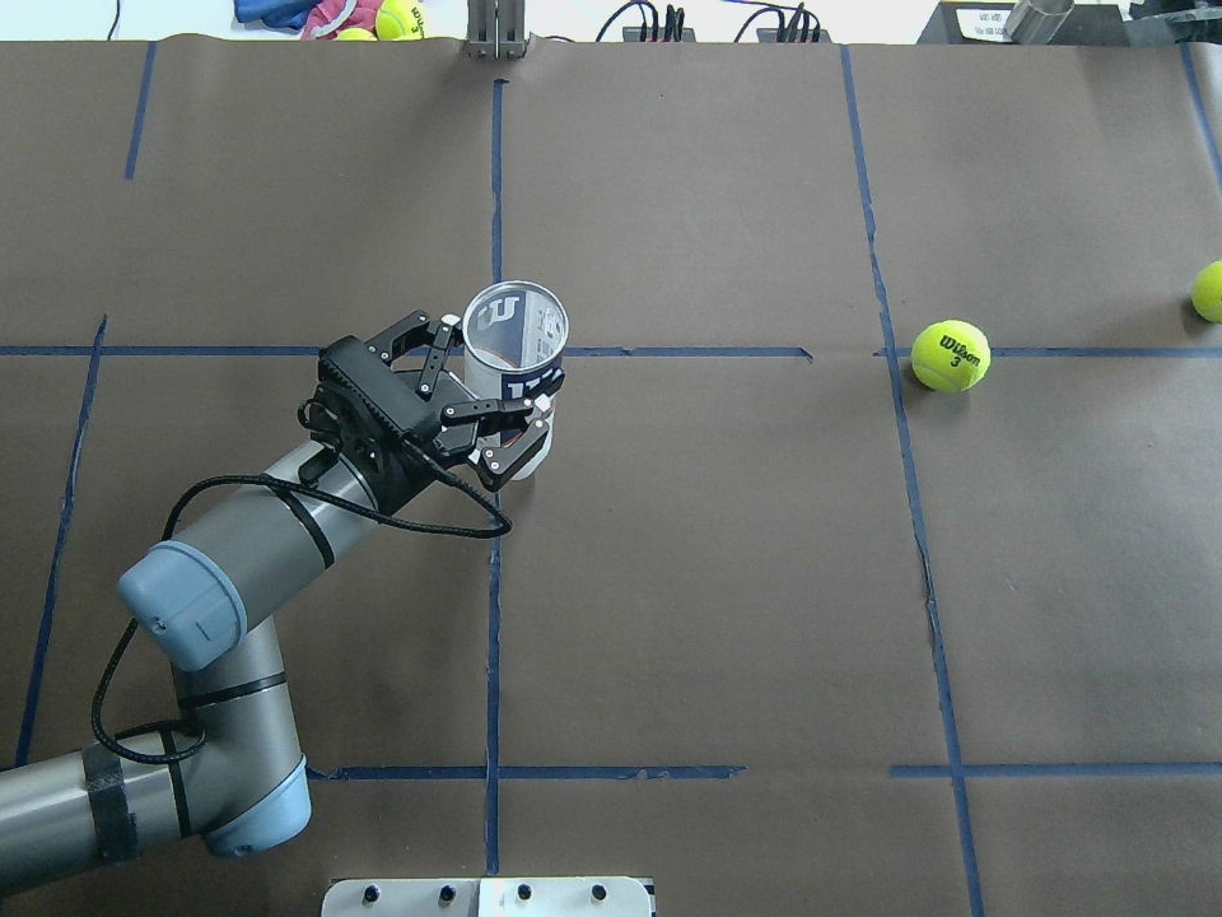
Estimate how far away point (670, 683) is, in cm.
78.4
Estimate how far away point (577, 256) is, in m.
0.94
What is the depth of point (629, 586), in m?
0.81
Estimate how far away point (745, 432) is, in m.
0.87
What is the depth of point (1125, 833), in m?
0.74
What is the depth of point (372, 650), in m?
0.79
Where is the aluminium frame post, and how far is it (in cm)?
(495, 28), 99.1 cm
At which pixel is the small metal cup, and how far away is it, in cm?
(1027, 17), 107.6 cm
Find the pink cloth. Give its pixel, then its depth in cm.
(321, 15), 116.6 cm
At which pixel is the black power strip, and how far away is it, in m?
(635, 23), 1.149 m
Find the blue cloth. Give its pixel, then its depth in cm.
(292, 14), 117.3 cm
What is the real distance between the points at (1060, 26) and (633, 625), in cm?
92.0
